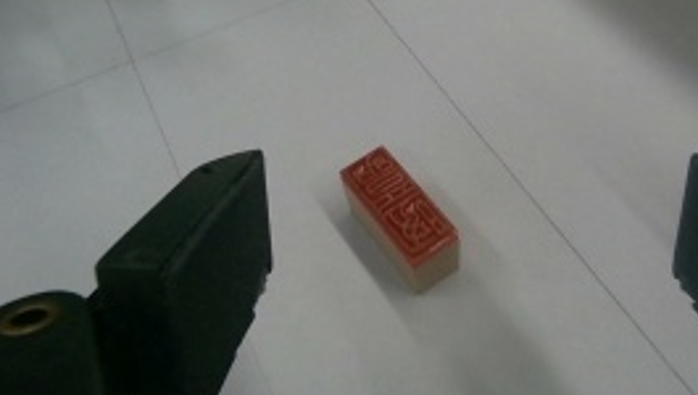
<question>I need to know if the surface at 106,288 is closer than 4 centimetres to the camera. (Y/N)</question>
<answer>N</answer>
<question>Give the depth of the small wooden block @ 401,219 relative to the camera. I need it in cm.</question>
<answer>Approximately 15.0 centimetres.</answer>
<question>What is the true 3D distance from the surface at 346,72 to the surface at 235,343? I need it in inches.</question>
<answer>Looks like 5.6 inches.</answer>
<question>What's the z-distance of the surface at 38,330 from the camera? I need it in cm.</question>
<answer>6.6 centimetres from the camera.</answer>
